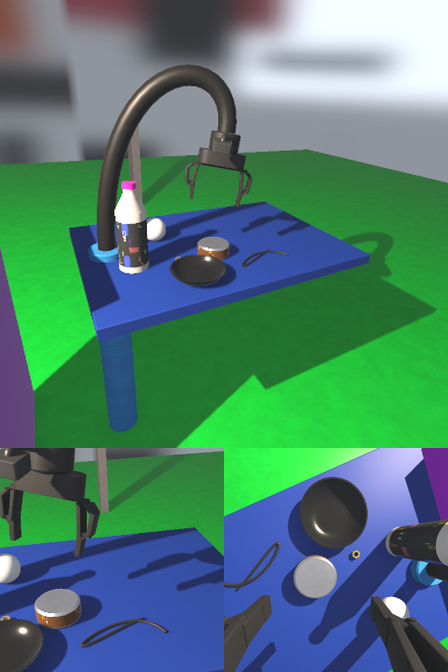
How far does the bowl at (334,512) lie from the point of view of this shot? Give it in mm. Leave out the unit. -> 273
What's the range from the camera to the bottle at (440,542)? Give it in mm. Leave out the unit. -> 179
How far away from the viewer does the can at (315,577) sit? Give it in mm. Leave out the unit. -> 254
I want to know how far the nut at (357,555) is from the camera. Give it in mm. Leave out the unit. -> 295
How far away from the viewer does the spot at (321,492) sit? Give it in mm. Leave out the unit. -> 256
